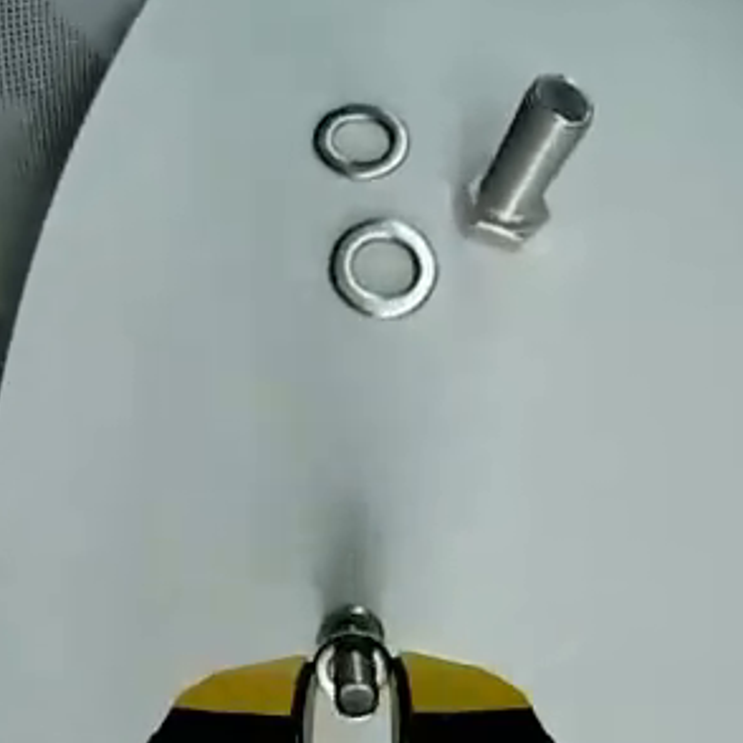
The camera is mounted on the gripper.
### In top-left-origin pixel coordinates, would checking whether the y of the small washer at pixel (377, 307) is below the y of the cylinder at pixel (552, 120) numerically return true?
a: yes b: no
b

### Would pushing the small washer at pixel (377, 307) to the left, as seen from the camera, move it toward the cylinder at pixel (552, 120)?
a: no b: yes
a

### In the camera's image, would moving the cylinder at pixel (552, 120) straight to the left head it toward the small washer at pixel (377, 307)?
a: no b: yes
b

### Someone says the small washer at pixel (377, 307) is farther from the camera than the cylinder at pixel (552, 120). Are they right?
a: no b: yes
b

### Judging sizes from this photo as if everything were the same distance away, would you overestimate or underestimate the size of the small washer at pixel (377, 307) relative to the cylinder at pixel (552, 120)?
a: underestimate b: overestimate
a

